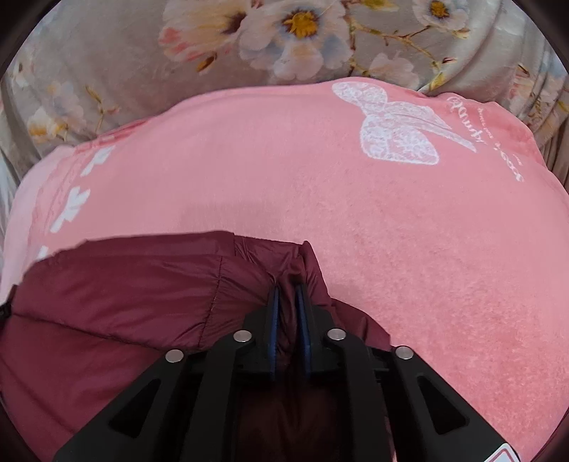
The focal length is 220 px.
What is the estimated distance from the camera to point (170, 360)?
0.060 metres

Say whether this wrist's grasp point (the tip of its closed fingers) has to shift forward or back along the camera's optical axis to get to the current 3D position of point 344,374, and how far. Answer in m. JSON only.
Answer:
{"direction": "back", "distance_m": 0.071}

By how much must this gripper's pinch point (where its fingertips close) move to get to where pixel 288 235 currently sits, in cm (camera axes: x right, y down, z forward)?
(0.1, -3.9, 5.3)

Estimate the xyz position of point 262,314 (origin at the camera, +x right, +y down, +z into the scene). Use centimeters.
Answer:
(-1.0, 3.3, 9.2)

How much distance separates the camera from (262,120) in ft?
0.961

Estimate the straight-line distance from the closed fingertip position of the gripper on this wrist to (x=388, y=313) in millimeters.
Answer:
70

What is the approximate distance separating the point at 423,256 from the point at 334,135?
0.630 ft

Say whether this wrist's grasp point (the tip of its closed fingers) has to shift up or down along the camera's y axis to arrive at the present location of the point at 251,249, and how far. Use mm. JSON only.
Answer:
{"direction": "up", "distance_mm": 29}

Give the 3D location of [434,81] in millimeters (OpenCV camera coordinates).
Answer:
(340, -360, 317)

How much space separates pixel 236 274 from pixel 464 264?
7.23 inches

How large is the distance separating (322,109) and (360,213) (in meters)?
0.225

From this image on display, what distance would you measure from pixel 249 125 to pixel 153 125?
0.261 metres

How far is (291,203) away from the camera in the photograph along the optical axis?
0.673 ft

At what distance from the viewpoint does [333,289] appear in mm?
148

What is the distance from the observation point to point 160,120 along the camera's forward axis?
0.380 metres

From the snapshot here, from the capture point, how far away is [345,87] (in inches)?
14.15

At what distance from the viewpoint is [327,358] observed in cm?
6.8

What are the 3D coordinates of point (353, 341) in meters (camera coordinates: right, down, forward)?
(0.025, 0.038, 0.072)

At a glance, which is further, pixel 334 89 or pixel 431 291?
pixel 334 89

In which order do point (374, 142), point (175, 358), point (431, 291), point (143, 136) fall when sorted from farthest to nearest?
point (143, 136)
point (374, 142)
point (431, 291)
point (175, 358)

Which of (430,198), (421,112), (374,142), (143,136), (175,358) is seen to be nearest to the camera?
(175,358)

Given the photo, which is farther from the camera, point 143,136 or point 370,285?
point 143,136

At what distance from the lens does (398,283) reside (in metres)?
0.143

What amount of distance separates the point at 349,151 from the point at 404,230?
12.3 cm

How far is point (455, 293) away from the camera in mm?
128

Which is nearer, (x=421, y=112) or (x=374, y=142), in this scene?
(x=374, y=142)

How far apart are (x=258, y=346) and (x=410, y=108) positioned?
0.459m
